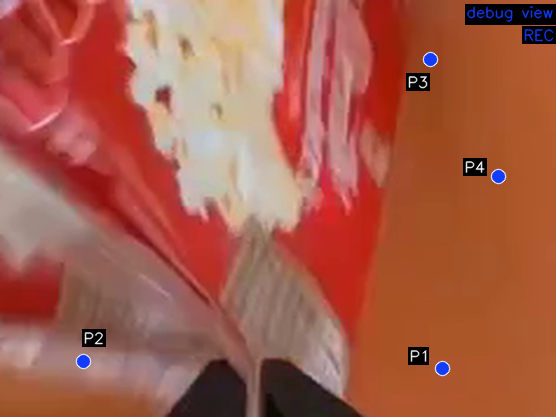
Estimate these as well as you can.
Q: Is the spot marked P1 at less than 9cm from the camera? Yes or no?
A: no
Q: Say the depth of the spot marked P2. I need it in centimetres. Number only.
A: 22.5
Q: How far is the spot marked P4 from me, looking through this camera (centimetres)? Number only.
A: 19.8
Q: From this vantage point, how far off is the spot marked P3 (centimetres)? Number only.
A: 22.5
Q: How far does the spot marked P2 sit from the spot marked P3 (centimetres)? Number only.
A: 13.5
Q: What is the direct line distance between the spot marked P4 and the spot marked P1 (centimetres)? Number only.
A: 5.1
